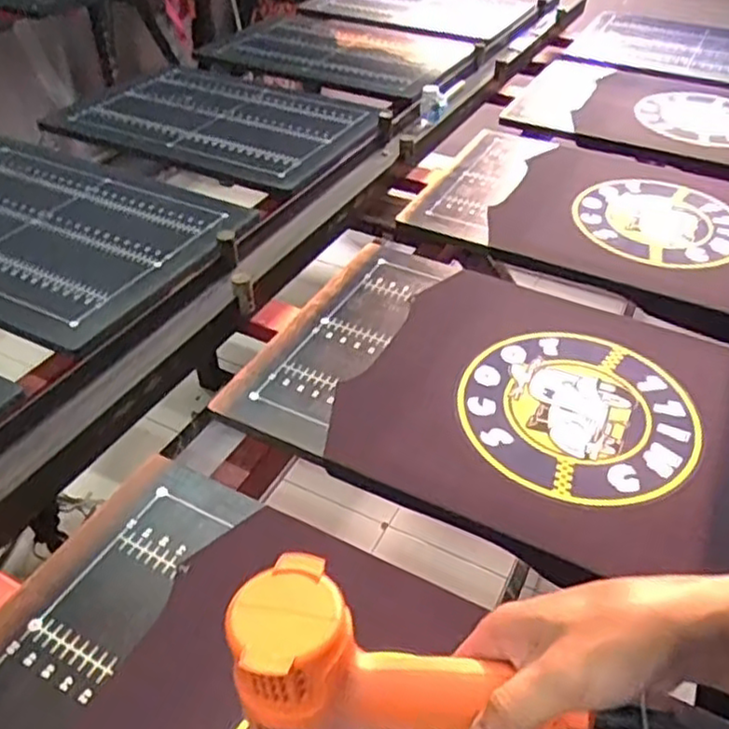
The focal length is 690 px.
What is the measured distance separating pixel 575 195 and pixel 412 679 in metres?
1.05

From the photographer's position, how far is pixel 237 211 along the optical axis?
3.728ft

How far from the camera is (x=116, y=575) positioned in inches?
24.64

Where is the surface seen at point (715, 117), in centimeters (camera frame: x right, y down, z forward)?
(78.0, -54.8, 153.3)

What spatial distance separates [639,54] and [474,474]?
179.6 cm

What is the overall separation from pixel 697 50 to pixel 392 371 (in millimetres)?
1654

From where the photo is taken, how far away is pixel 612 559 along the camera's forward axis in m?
0.65

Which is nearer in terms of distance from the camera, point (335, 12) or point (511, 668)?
point (511, 668)

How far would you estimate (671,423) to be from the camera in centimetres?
78.6

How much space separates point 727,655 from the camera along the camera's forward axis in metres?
0.33

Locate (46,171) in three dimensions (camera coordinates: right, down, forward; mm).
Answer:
(-589, -358, 1276)

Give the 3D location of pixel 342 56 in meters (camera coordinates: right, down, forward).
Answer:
(-0.060, -0.843, 1.887)

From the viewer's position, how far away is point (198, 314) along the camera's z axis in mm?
902

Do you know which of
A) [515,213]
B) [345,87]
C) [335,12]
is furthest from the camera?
[335,12]

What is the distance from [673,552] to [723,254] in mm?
614

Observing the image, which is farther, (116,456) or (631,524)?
(116,456)

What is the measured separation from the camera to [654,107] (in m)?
1.57

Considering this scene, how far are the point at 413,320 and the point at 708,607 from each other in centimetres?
62.2

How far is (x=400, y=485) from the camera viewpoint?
711mm

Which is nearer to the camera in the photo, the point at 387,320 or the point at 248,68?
the point at 387,320

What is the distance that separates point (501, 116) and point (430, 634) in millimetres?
1196

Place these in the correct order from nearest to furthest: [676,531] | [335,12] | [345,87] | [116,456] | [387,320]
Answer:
[676,531]
[387,320]
[345,87]
[116,456]
[335,12]

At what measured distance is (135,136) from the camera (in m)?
1.40
